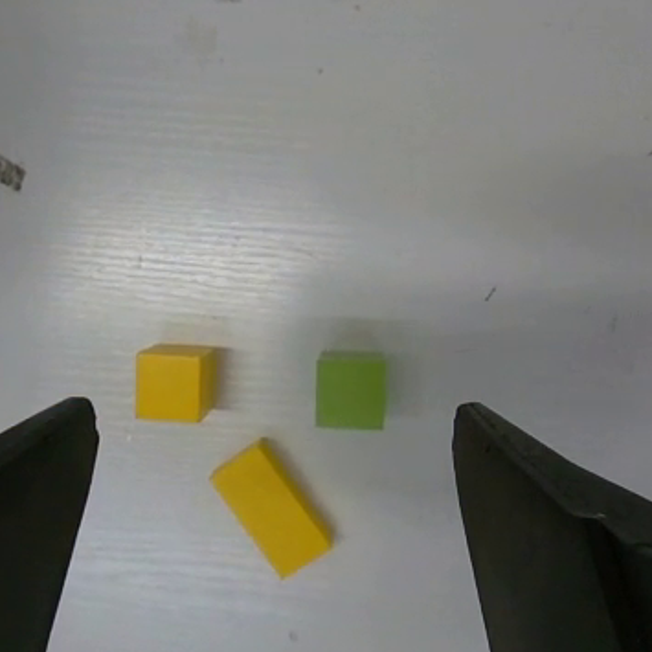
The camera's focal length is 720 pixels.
[request] how far is the yellow cube at column 177, row 382 in front of gripper along the direction its pointing
Give it in millimeters.
[reply] 74 mm
[request] How much farther forward along the gripper's axis is the longer yellow block at column 269, row 509 than the fingertips (millimeters)?
[reply] 45 mm
[request] Please estimate the fingertips' distance from the green cube at column 351, row 392. Give it in millimeters.
[reply] 112 mm
[request] From the wrist camera, does the yellow cube at column 177, row 382 show up left or right of the gripper?
[reply] Left
[request] How much left-right adjustment before the fingers are lined up with the longer yellow block at column 269, row 509 (millimeters)?
[reply] 6 mm left
